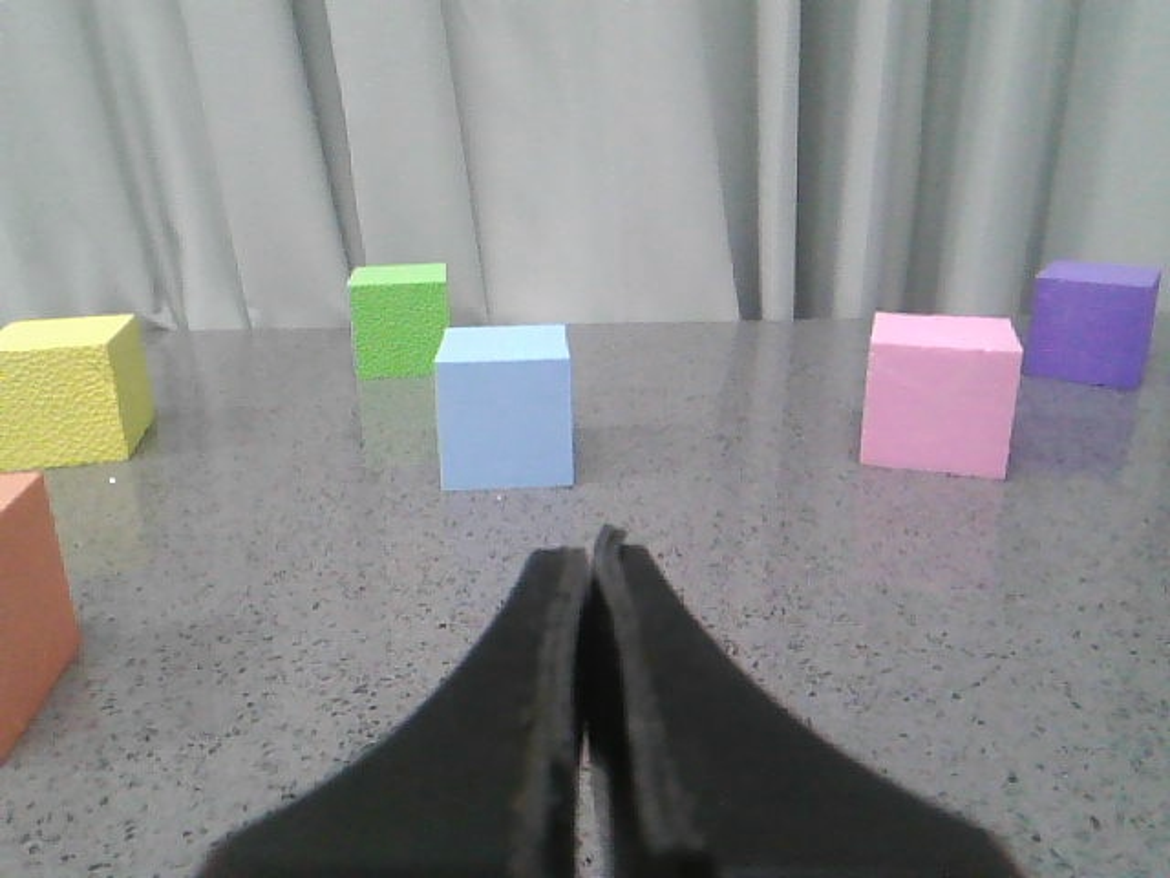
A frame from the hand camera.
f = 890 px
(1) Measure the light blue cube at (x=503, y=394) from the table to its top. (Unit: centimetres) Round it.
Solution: 6
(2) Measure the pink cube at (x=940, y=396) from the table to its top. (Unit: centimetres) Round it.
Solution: 6
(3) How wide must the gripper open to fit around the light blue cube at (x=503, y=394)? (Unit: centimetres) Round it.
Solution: 6
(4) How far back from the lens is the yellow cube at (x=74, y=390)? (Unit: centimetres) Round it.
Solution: 44
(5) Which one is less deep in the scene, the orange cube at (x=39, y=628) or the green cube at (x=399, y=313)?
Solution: orange cube
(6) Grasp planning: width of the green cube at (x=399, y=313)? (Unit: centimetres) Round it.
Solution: 6
